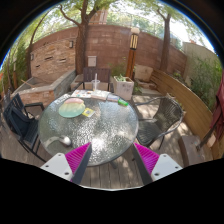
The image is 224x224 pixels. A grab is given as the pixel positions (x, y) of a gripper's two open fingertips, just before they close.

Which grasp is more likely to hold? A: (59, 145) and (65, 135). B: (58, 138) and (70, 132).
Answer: A

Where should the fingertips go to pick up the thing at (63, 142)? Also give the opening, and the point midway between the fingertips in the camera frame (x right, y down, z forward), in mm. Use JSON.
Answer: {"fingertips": [[59, 144], [72, 138]], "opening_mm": 88, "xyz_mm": [-264, 168, 422]}

